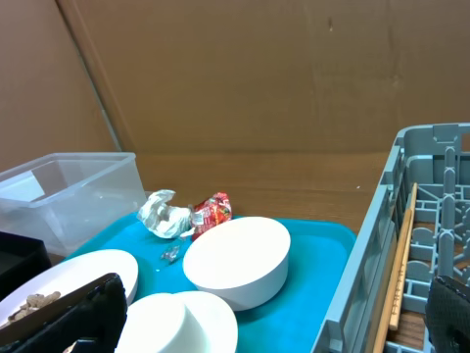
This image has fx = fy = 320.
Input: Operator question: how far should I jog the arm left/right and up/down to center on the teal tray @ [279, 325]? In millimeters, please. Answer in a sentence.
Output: Slide 3mm to the right and 189mm down.
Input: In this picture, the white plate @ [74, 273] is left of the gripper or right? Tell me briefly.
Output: Left for the white plate @ [74, 273].
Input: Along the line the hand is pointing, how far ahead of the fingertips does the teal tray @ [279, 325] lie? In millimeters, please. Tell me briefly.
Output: 148mm forward.
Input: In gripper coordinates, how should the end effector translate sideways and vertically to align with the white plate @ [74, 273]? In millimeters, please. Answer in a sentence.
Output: It's 278mm to the left and 233mm down in the gripper's frame.
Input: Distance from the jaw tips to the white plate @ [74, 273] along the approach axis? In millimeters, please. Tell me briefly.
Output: Roughly 266mm.
